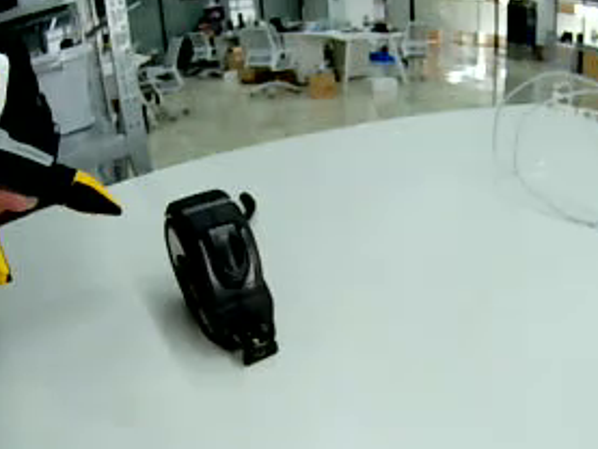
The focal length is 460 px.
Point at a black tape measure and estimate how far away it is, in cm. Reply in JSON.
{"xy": [214, 260], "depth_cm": 26.7}
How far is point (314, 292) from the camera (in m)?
0.337
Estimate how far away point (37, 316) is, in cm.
34.4
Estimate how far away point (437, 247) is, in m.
0.371
